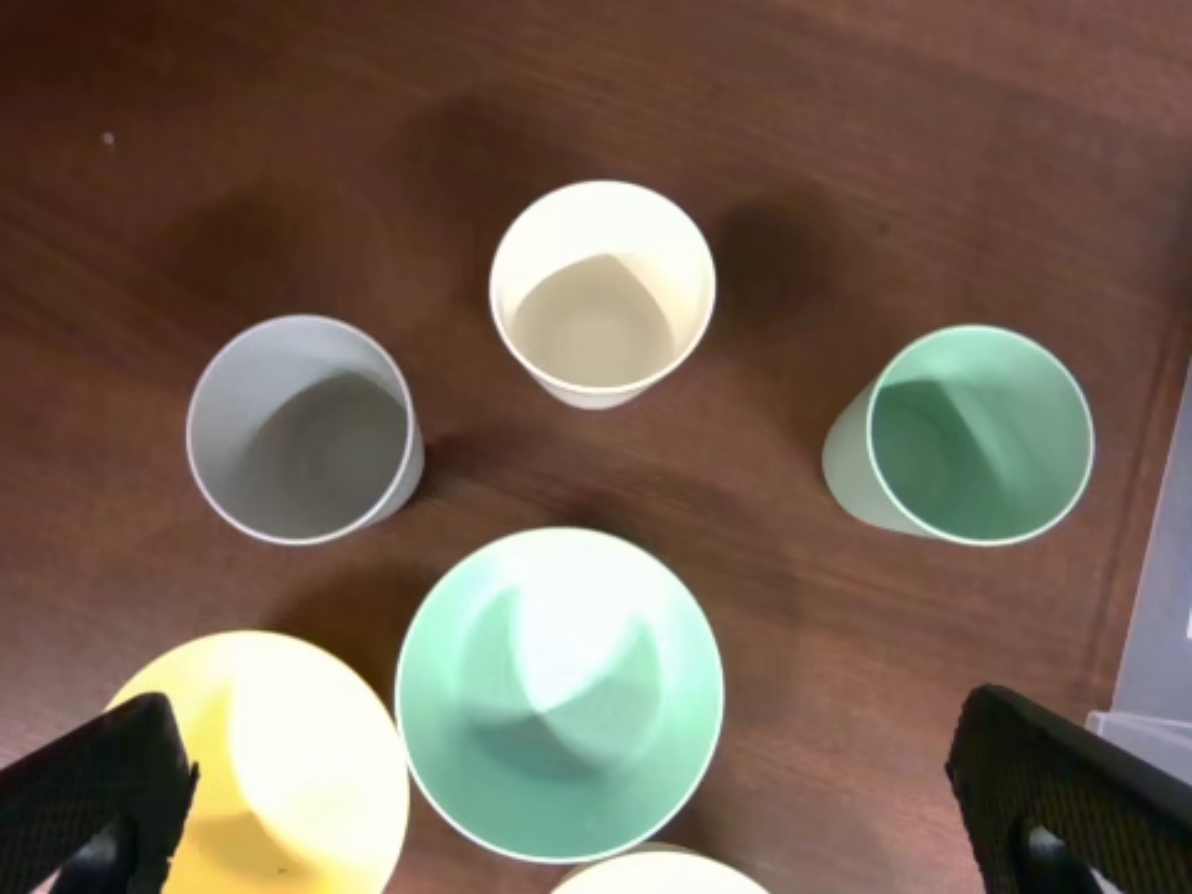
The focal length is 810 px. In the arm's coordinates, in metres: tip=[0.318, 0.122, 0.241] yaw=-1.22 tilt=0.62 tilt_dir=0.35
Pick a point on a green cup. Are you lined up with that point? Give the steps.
Green cup: at (562, 681)
Spot straight below the gripper: (572, 627)
Offset right in the picture ≈ -0.004 m
Offset up in the picture ≈ -0.023 m
Picture right, in the arm's axes = (cos(yaw), sin(yaw)) = (cos(-1.22), sin(-1.22)) = (0.344, -0.939)
Picture up, in the arm's axes = (-sin(yaw), cos(yaw)) = (0.939, 0.344)
Move = offset right × picture right + offset up × picture up = -0.004 × (0.344, -0.939) + (-0.023) × (0.939, 0.344) = (-0.023, -0.004) m
Target = tip + move = (0.318, 0.122) + (-0.023, -0.004) = (0.295, 0.118) m
Distance to move = √((-0.023)² + (-0.004)²) = 0.023 m
Lined up (within 0.02 m)? 0.023 ≥ 0.02, so no
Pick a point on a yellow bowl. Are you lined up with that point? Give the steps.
Yellow bowl: at (286, 723)
Spot straight below the gripper: (572, 627)
Offset right in the picture ≈ -0.120 m
Offset up in the picture ≈ -0.041 m
Picture right, in the arm's axes = (cos(yaw), sin(yaw)) = (cos(-1.22), sin(-1.22)) = (0.344, -0.939)
Picture up, in the arm's axes = (-sin(yaw), cos(yaw)) = (0.939, 0.344)
Move = offset right × picture right + offset up × picture up = -0.120 × (0.344, -0.939) + (-0.041) × (0.939, 0.344) = (-0.080, 0.099) m
Target = tip + move = (0.318, 0.122) + (-0.080, 0.099) = (0.238, 0.221) m
Distance to move = √((-0.080)² + 0.099²) = 0.127 m
Lined up (within 0.02 m)? 0.127 ≥ 0.02, so no
